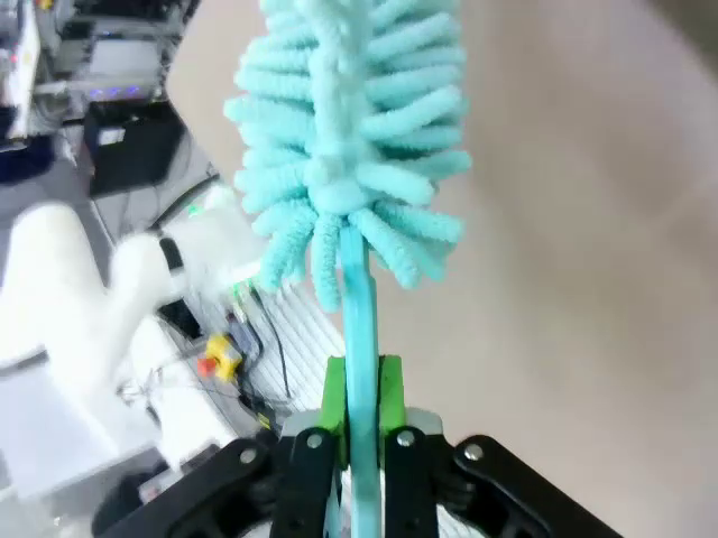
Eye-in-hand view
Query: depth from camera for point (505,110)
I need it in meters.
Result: Depth: 0.288m.
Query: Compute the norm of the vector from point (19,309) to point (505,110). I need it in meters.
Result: They're about 0.616m apart.
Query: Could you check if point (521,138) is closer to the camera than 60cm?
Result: Yes.
